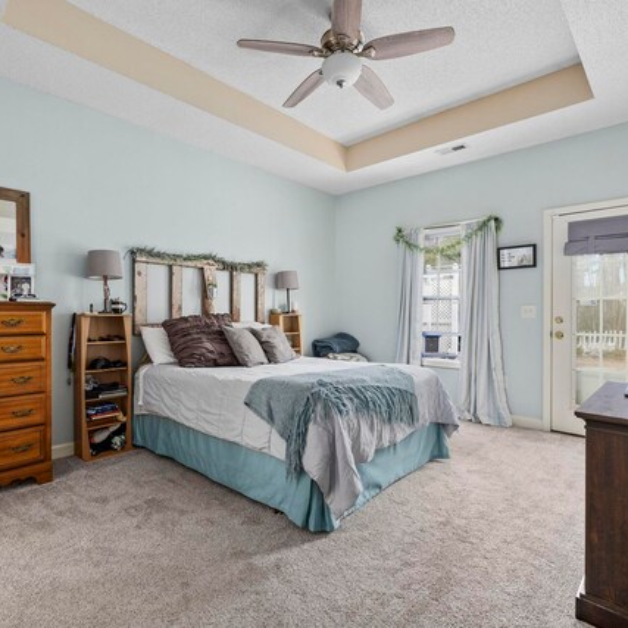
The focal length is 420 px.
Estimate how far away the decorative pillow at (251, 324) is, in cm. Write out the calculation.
Edges: (230, 325), (272, 325)
Real size ≈ 41.4 cm
Apparent size = 272 - 230 = 42 px
Depth = focal length * real size / apparent size = 420 * 41.4 / 42 = 414.0 cm
